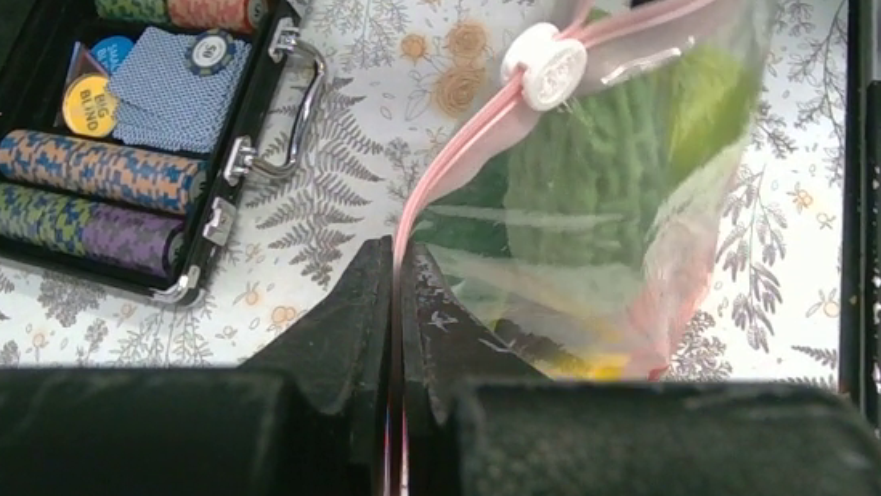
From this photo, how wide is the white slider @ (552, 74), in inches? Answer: 0.6 in
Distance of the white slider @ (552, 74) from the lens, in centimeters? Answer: 13.5 cm
